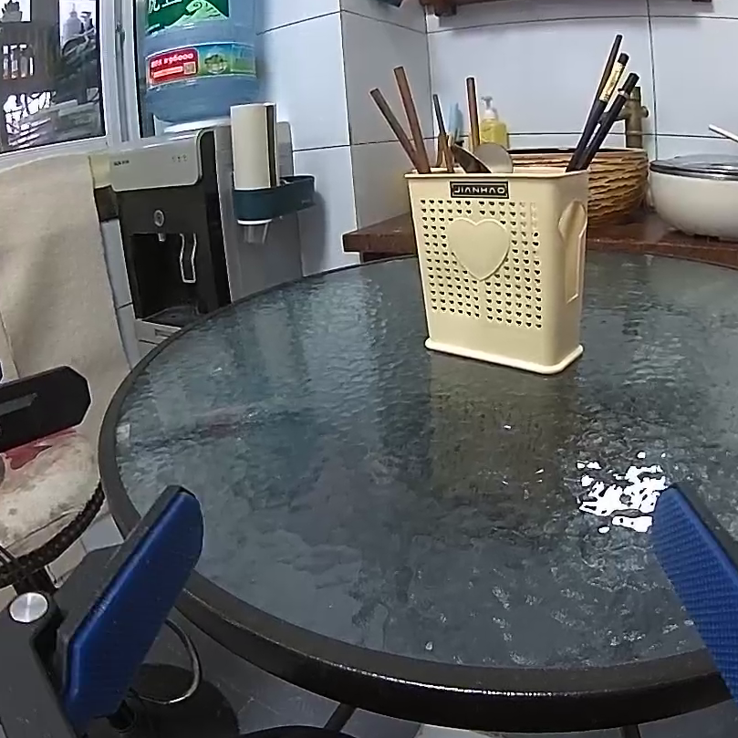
Which is closer: the pot located at x=722, y=199, the basket located at x=504, y=240? Answer: basket
is the basket located at x=504, y=240 thinner than 20 cm across
(Y/N) Answer: Y.
What is the Euclidean distance between the pot located at x=722, y=199 and the basket located at x=504, y=240? [cm] Digits only. Answer: 59.9
